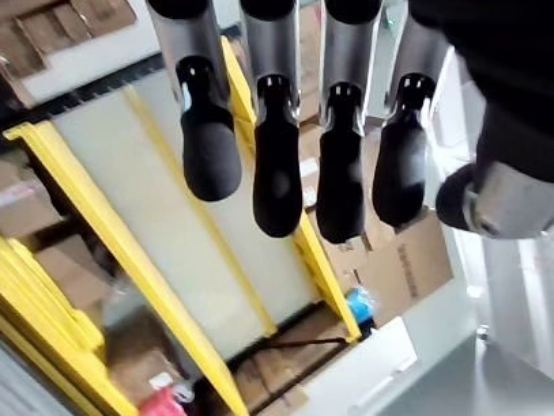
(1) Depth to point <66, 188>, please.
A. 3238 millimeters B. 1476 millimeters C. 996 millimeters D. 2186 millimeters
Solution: B
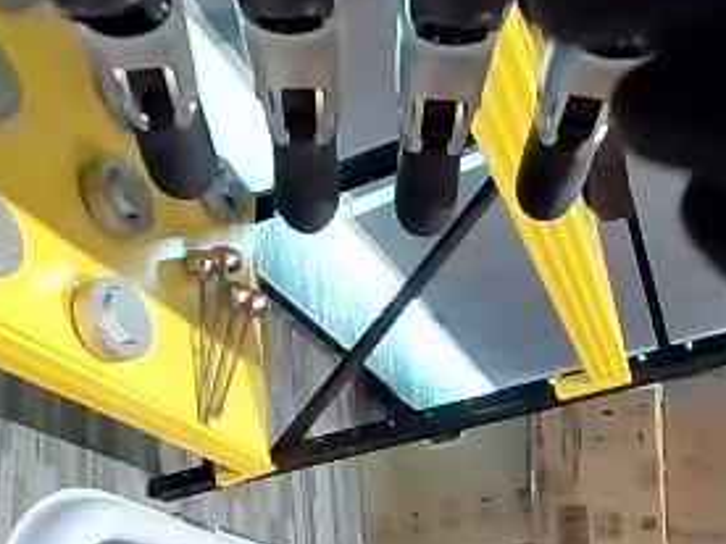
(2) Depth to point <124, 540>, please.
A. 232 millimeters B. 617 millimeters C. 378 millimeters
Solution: C
